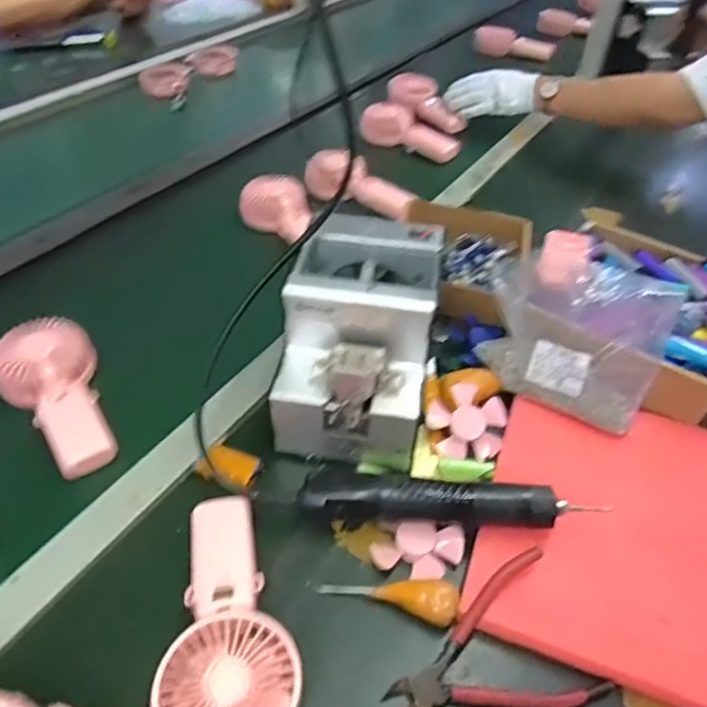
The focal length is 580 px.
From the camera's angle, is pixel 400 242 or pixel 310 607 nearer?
pixel 310 607

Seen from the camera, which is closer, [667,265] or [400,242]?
[400,242]

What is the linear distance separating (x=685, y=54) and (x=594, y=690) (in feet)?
3.729

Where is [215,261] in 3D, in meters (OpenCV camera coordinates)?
(-0.261, -0.173, 1.102)

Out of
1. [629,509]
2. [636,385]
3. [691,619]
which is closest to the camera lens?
[691,619]

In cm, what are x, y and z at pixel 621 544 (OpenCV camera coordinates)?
(21.4, 15.2, 46.6)

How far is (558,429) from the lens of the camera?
0.534 meters

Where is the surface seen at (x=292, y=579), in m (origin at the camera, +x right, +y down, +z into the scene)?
(-0.046, 0.170, 0.439)

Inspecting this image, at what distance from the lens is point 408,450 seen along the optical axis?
490mm

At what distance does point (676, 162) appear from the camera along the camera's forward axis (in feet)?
3.007

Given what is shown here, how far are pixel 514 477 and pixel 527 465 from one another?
2.0 centimetres

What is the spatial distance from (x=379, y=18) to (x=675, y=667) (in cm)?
225.1

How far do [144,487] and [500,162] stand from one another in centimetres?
73.2

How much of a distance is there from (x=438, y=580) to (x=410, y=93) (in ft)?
2.892

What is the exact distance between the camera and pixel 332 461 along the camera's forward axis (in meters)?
0.531

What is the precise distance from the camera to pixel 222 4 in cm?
143.9

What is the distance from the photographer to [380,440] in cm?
48.7

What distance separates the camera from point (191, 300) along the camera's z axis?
1080 millimetres

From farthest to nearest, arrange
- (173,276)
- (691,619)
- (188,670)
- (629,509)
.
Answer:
(173,276)
(629,509)
(691,619)
(188,670)

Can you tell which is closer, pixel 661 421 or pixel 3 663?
pixel 3 663

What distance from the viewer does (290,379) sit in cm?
49.6

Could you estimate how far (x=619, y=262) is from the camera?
0.660m

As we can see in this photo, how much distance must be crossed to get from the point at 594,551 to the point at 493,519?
0.088 metres
